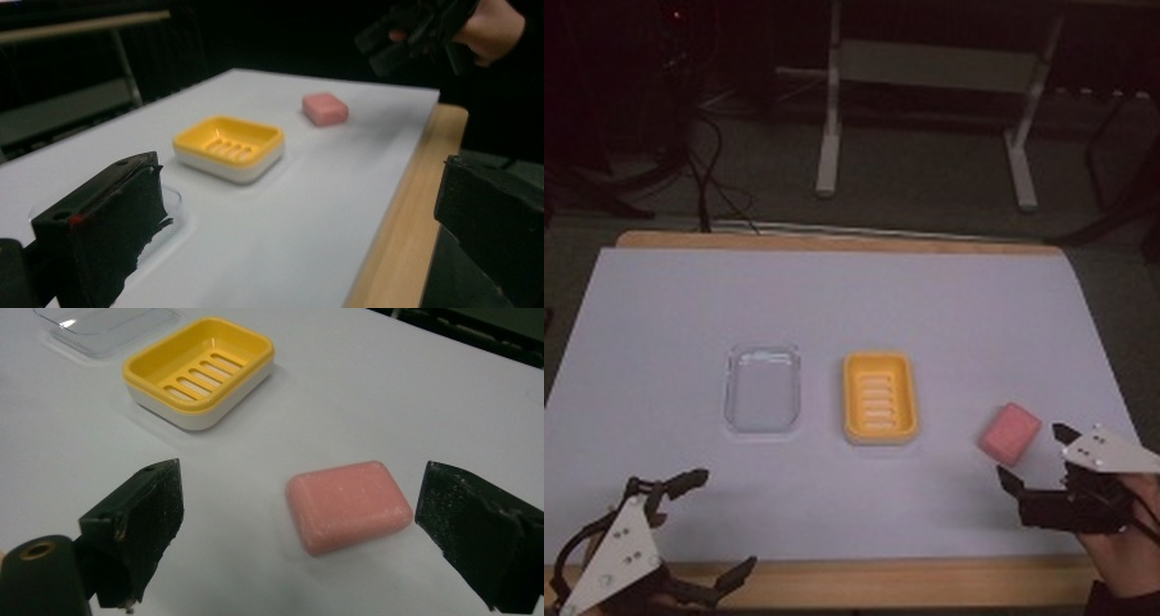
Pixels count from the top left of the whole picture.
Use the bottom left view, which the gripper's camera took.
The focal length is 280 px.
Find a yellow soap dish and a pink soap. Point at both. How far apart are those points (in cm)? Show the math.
Yellow soap dish: pixel (199, 370), depth ≈ 28.1 cm
Pink soap: pixel (346, 505), depth ≈ 18.6 cm
Difference across the image ≈ 17.2 cm
Depth difference = 28.1 - 18.6 = 9.5 cm
Total distance = sqrt(difference across the image^2 + depth difference^2) = sqrt(17.2^2 + 9.5^2) = 19.6 cm
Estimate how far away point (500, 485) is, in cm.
24.6
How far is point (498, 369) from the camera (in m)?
0.363
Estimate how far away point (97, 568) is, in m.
0.062
